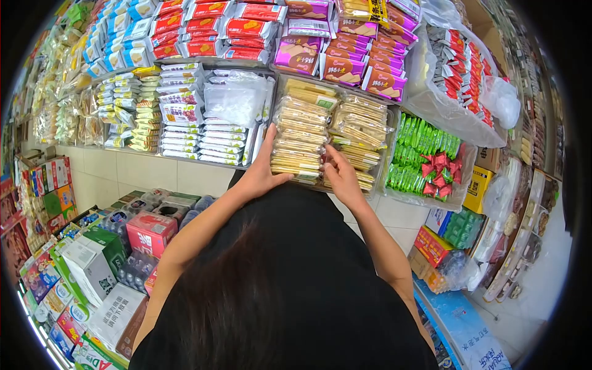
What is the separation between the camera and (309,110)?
375 millimetres

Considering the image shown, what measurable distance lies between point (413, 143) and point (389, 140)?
0.090 meters

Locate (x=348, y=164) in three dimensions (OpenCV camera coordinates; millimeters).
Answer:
(122, -52, 369)

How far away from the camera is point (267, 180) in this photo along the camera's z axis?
0.373m

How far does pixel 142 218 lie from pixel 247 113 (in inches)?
36.52

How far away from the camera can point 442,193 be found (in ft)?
1.884

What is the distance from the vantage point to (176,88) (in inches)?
13.54

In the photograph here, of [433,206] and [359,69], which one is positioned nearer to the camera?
[359,69]

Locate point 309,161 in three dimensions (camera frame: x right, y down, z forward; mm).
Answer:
(46, -60, 400)

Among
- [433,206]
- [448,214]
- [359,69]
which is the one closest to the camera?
[359,69]

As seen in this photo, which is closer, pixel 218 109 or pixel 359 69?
pixel 359 69

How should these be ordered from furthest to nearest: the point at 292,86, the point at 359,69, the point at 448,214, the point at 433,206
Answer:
the point at 448,214 → the point at 433,206 → the point at 292,86 → the point at 359,69

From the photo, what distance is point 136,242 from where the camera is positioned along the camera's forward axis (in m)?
0.788

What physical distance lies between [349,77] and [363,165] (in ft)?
0.754

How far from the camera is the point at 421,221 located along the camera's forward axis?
1506 mm

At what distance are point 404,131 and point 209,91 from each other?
0.499 m

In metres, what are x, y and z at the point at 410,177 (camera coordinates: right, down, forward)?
(0.426, -0.041, 0.563)

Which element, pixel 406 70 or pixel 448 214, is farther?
pixel 448 214

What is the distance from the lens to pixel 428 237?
4.570ft

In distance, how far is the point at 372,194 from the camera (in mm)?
475

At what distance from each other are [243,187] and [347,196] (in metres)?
0.202

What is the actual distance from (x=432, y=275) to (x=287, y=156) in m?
1.774

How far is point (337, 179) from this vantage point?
14.40 inches
